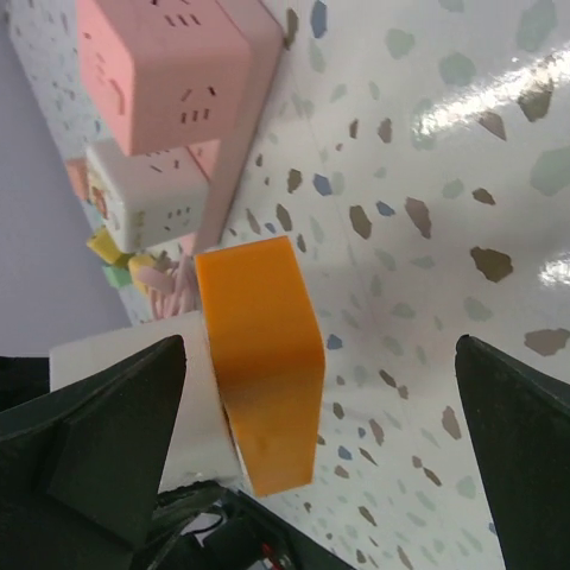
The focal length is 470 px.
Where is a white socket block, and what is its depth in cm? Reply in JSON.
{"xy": [150, 196], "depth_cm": 28.0}
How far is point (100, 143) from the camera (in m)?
0.280
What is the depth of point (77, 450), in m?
0.085
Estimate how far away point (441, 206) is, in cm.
20.5
